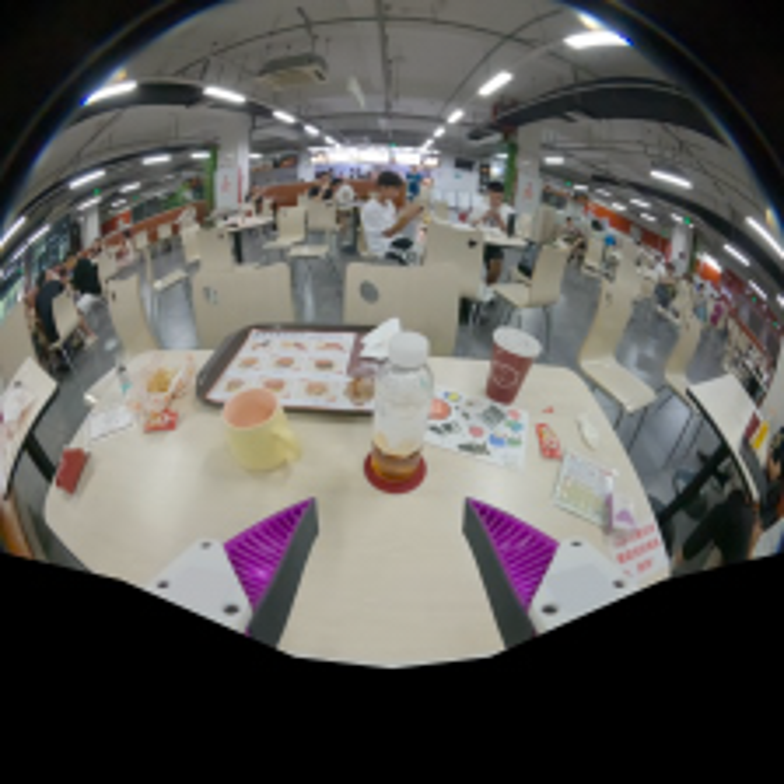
The width of the bottle at pixel x=404, y=386 is 0.06 meters.
In camera coordinates, the bottle at pixel x=404, y=386 has a depth of 0.31 meters.
